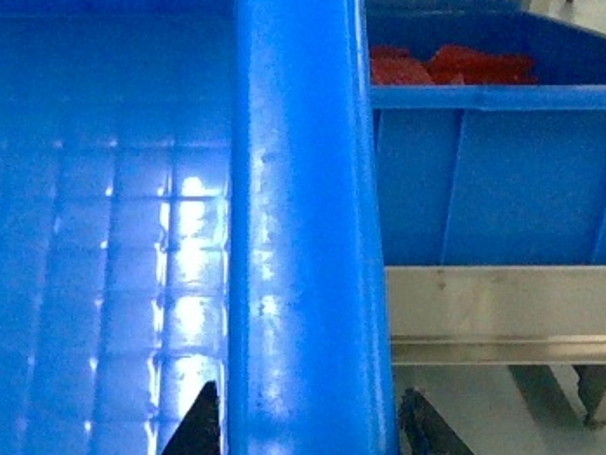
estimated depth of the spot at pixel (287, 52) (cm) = 10
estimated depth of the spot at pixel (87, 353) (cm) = 23
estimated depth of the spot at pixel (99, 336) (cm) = 23
